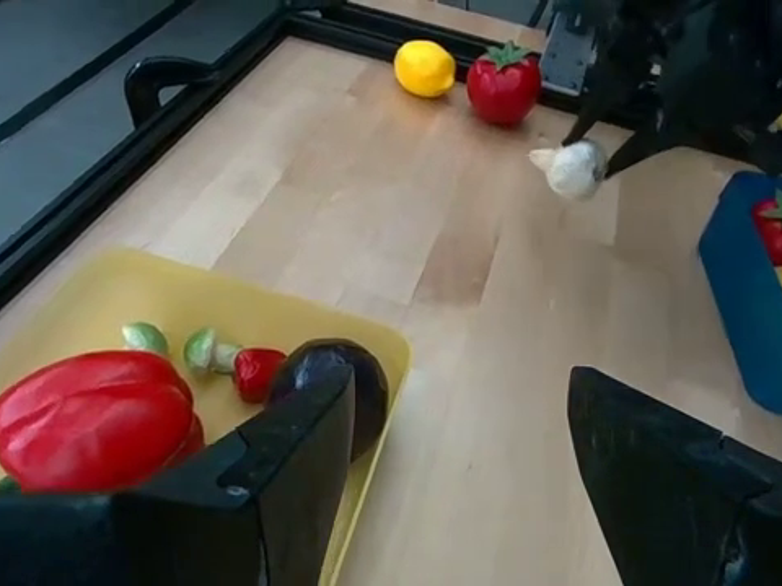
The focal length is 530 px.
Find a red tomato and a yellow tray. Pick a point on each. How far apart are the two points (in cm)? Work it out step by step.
Red tomato: pixel (504, 78), depth ≈ 48.4 cm
Yellow tray: pixel (131, 287), depth ≈ 35.1 cm
Gap in the image plane ≈ 33.5 cm
Depth gap = 48.4 - 35.1 = 13.3 cm
Total distance = sqrt(gap in the image plane^2 + depth gap^2) = sqrt(33.5^2 + 13.3^2) = 36.0 cm
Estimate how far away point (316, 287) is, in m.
0.376
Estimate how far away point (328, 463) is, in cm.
8.6
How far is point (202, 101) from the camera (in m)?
0.477
